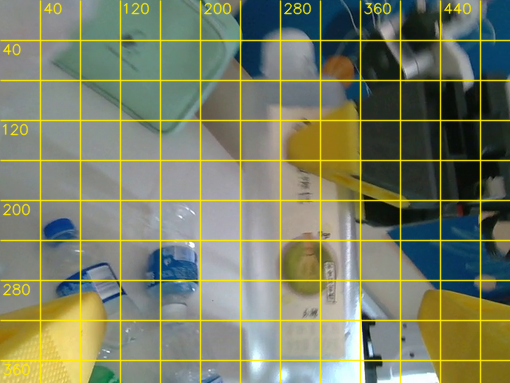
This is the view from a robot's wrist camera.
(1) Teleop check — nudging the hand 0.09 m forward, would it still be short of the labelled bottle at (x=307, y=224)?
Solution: no
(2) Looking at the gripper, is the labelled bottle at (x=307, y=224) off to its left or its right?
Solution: right
